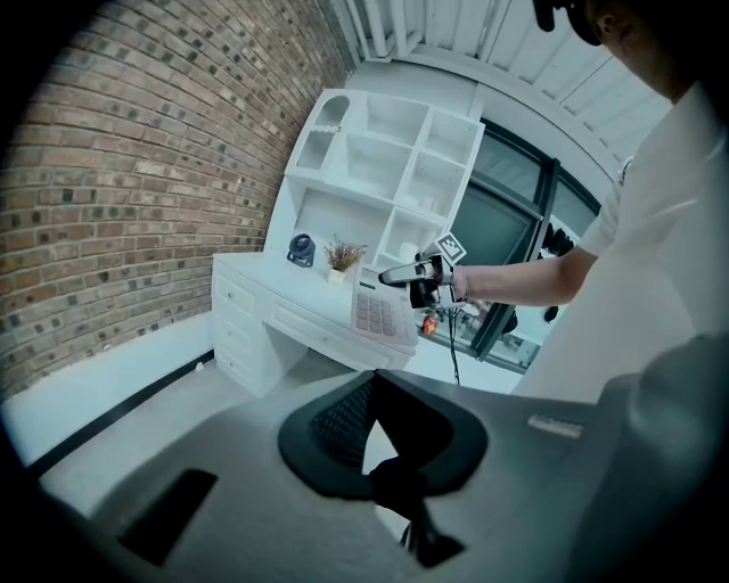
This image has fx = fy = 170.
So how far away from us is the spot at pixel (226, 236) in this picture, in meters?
Estimated at 0.808 m.

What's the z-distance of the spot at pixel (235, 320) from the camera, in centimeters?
Maybe 72.1 cm.

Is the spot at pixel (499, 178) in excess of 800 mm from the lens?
Yep.

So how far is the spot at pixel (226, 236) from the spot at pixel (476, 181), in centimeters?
192.7 cm

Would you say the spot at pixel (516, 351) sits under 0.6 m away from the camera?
Nope.

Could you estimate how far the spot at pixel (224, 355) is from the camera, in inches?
The spot at pixel (224, 355) sits about 32.4 in away.

